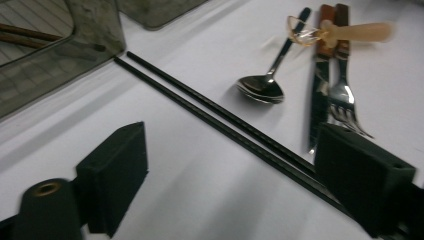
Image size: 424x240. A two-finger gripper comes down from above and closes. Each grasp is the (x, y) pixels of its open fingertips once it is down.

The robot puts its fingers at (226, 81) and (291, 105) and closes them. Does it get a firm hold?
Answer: Yes

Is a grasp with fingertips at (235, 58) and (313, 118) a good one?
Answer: No

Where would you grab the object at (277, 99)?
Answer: [[224, 78], [294, 107]]

